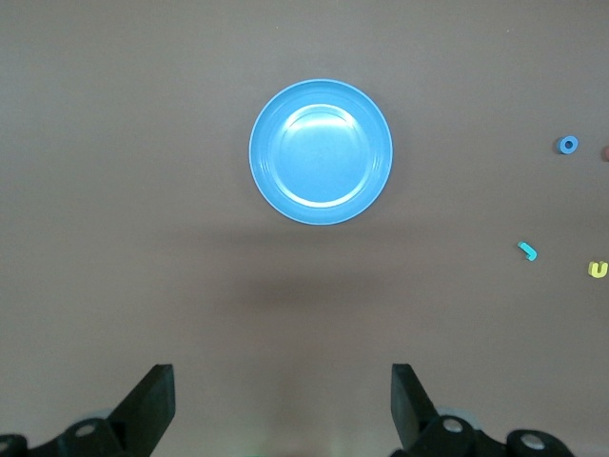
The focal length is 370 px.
Q: Quick one: gripper-relative move to the blue plate @ column 320, row 142, all three components?
A: The end effector reaches the blue plate @ column 320, row 142 with its fingertips after moving 2.8 cm right, 15.8 cm up and 37.4 cm forward.
